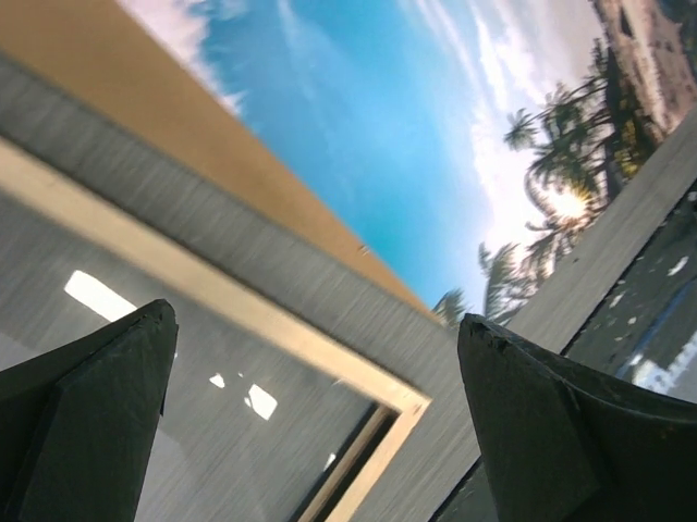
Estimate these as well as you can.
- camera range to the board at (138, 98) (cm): 19.3
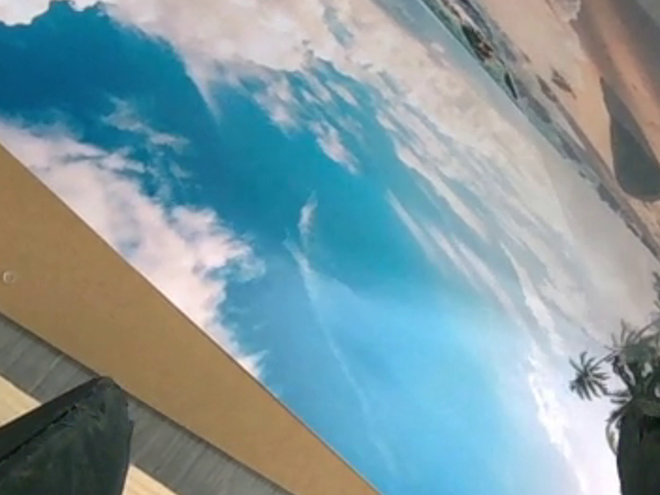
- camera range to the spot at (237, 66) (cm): 36.2
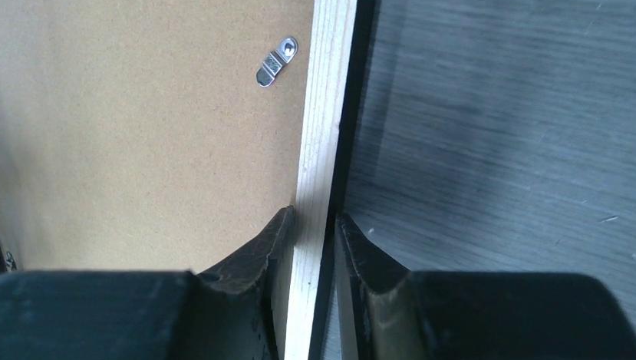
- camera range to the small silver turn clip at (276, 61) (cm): 14.2
